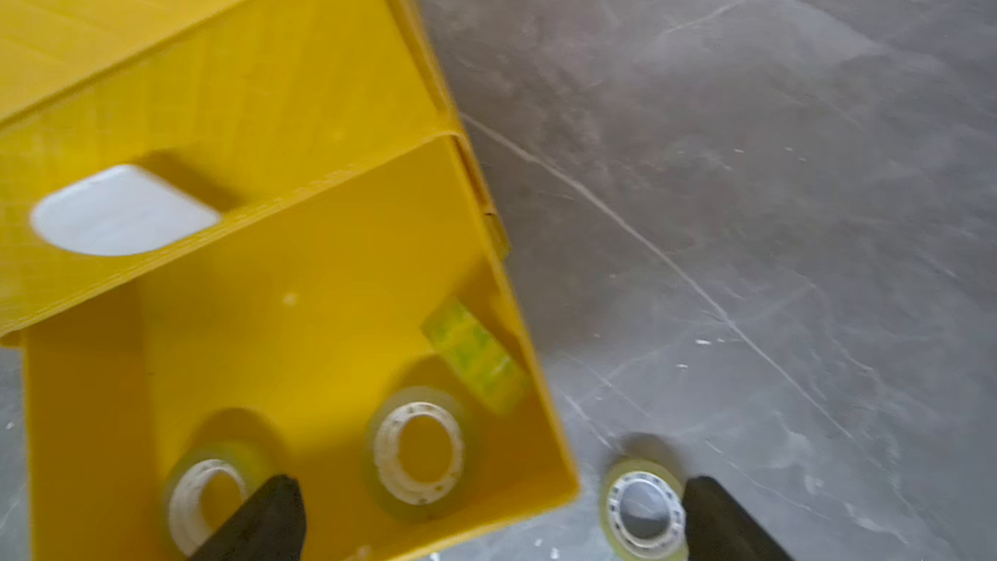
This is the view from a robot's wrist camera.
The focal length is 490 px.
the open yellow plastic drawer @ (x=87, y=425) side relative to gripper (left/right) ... Left.
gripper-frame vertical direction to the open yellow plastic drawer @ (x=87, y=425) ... Down.
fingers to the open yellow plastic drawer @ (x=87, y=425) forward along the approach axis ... 3 in.
